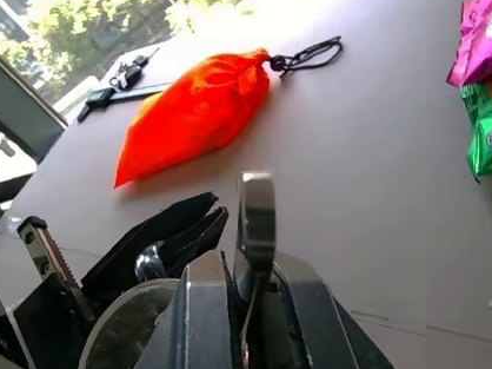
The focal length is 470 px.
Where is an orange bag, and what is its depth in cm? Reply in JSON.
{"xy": [185, 123], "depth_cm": 47.8}
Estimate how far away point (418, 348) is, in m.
0.26
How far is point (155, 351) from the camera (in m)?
0.07
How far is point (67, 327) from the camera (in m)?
0.22
